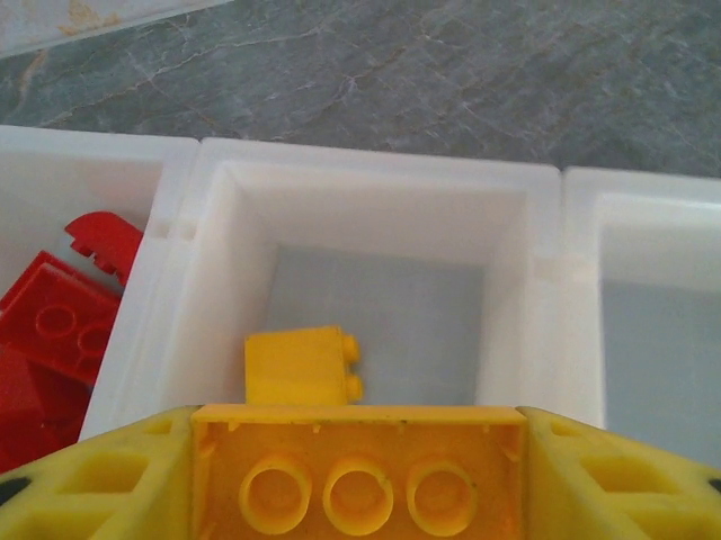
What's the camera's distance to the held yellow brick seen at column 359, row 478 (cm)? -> Around 8.1 cm.
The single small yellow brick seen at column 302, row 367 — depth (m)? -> Around 0.170 m.
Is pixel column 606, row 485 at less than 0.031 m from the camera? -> No.
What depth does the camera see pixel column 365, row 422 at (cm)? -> Around 8.0 cm.
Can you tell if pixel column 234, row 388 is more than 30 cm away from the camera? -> No.
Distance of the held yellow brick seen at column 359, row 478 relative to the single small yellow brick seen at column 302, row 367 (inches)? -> Around 3.6 in.
